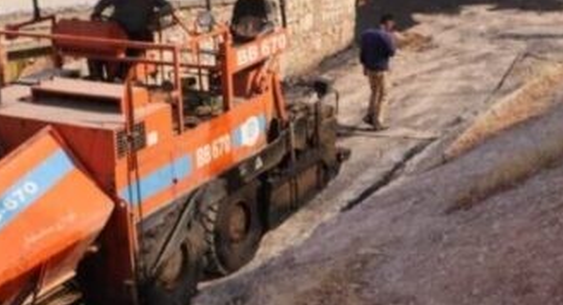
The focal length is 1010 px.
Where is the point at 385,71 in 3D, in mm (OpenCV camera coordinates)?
(1191, -939, 11718)

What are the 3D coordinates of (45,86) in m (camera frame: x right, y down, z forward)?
(-1.65, -0.46, 7.00)

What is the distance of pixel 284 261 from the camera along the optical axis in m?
6.93

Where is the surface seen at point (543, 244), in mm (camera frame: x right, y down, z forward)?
(1370, 479, 5453)

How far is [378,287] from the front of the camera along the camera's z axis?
5654mm

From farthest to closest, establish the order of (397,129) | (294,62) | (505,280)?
1. (294,62)
2. (397,129)
3. (505,280)

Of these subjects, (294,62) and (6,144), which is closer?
(6,144)

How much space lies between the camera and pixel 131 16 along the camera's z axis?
7768mm

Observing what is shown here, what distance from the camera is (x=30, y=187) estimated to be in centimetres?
587

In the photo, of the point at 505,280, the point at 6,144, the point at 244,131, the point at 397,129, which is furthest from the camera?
the point at 397,129

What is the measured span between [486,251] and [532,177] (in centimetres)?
126

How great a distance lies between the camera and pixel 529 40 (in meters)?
15.5

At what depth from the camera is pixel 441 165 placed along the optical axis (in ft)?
28.7

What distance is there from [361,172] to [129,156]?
14.0 ft

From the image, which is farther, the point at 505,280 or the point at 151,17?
the point at 151,17

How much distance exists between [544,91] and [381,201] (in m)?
3.21

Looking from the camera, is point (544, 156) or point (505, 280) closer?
point (505, 280)

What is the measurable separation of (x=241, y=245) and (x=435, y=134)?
13.7ft

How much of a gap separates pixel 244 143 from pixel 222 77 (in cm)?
62

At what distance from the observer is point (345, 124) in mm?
12097

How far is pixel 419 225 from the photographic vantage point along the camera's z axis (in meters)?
6.62

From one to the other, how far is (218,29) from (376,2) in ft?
37.5

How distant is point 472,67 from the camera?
562 inches
